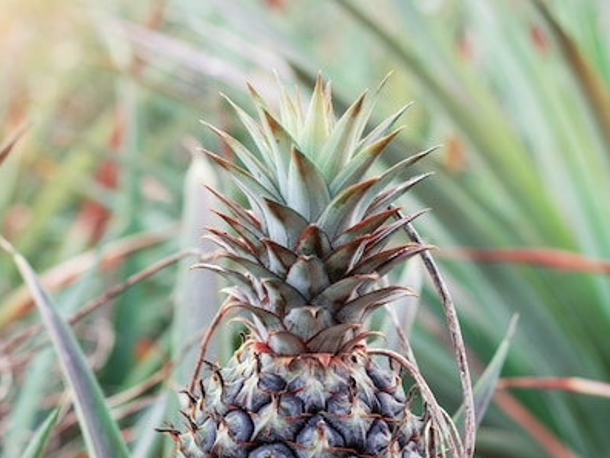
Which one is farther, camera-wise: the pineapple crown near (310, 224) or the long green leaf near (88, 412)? the long green leaf
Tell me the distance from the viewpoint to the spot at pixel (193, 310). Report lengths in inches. 33in
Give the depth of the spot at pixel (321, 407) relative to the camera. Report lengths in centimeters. 61cm
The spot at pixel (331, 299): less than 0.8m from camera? yep
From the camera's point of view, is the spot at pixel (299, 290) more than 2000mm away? nope
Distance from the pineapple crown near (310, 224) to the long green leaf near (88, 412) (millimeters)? 172mm
